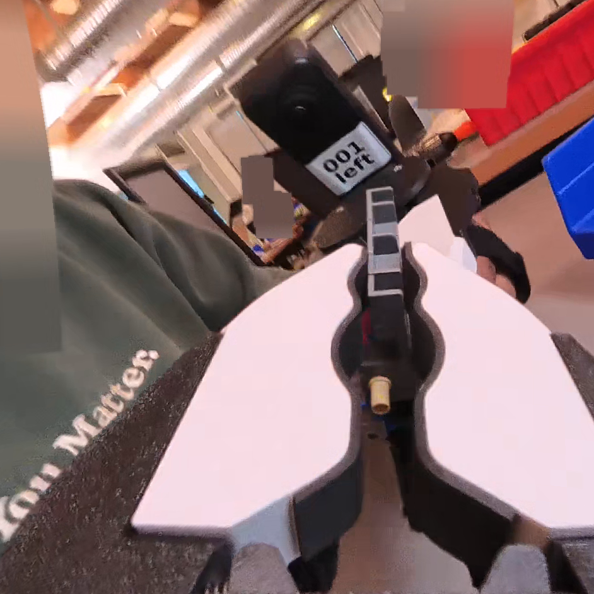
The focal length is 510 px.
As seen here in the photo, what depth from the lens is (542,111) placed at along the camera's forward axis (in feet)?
2.435

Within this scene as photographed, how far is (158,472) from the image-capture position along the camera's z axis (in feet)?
0.248

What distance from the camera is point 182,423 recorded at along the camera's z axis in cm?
8.2

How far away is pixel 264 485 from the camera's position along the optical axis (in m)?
0.071

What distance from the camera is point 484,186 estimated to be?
75.1cm

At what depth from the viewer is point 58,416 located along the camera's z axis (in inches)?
11.42

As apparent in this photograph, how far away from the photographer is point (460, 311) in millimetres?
97

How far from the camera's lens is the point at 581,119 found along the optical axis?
0.656 meters

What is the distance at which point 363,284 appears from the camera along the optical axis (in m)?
0.119
